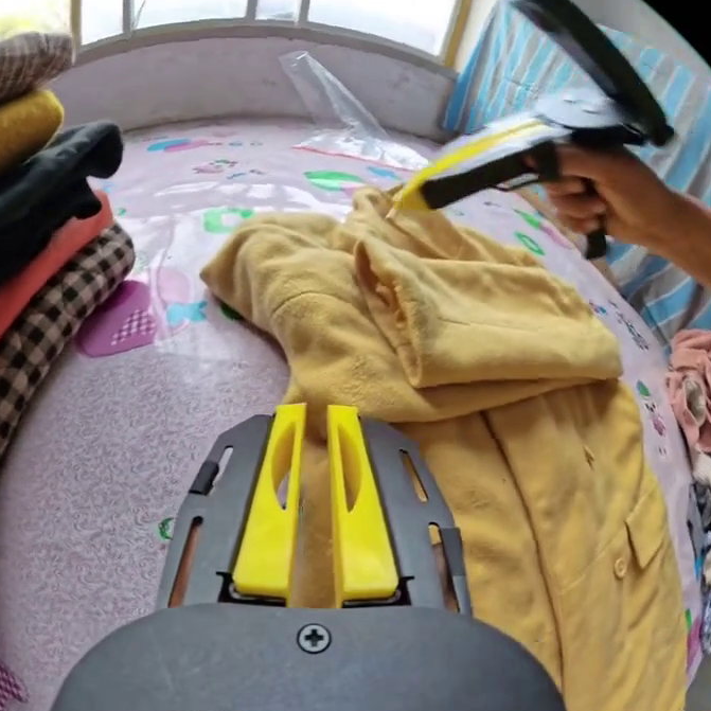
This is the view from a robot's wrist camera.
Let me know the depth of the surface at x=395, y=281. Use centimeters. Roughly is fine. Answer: 24 cm
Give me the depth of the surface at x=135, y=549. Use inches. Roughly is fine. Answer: 5 in
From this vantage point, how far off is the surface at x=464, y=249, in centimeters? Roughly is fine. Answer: 42 cm
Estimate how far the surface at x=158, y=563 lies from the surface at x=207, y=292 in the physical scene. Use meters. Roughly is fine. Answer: 0.27 m
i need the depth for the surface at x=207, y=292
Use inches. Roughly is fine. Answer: 12 in
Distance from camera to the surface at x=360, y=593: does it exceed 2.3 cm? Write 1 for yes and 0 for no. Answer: 1
